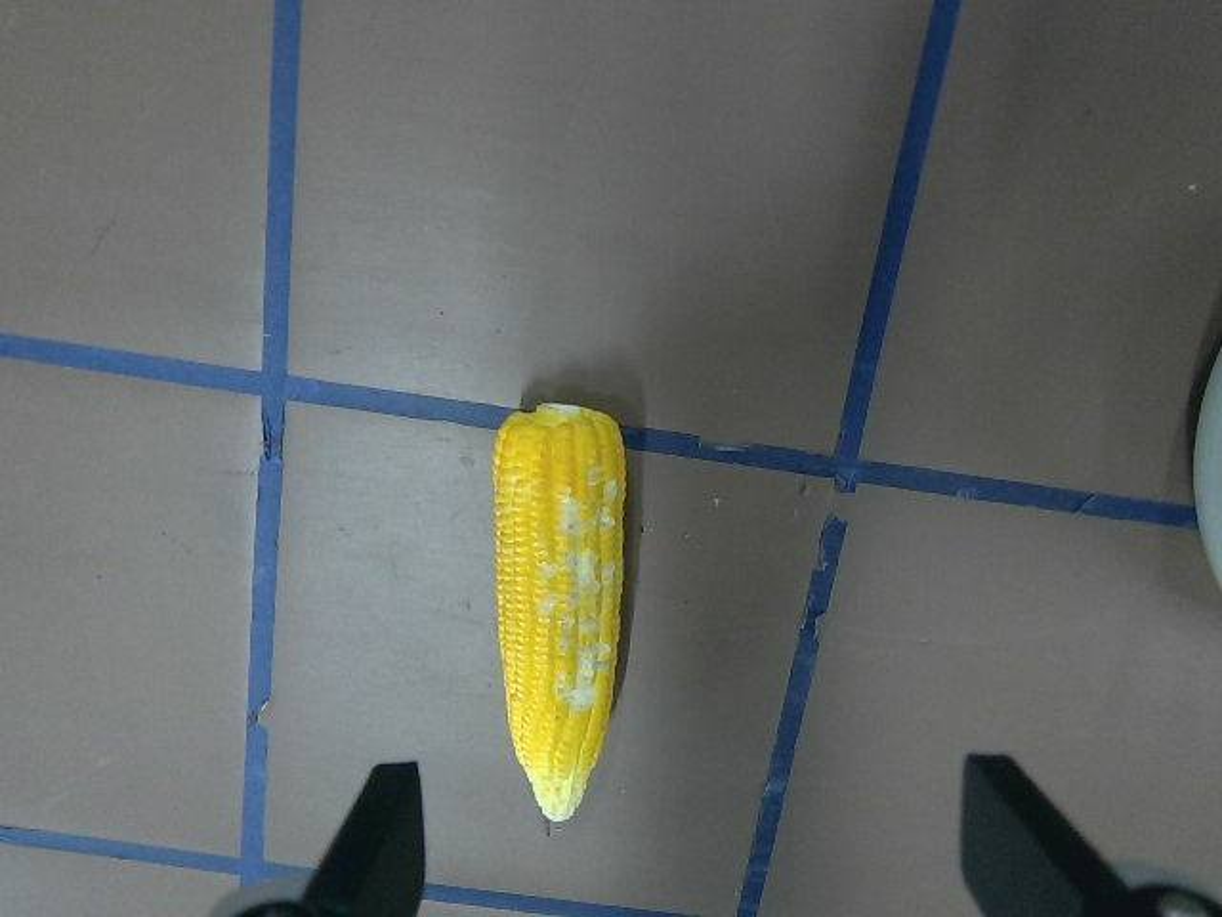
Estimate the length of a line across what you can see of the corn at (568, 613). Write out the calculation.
Physical span ≈ 4.6 cm
Edge pixels: (499, 613), (617, 613)
Apparent span = 617 − 499 = 118 px
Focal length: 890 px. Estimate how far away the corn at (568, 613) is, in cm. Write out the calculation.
Depth = focal length × physical span ÷ apparent span = 890 × 4.6 ÷ 118 = 34.7 cm
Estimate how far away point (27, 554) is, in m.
0.383
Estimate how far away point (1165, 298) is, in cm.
35.1
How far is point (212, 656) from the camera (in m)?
0.396
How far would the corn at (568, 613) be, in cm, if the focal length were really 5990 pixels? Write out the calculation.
Depth = focal length × physical span ÷ apparent span = 5990 × 4.6 ÷ 118 = 233.5 cm
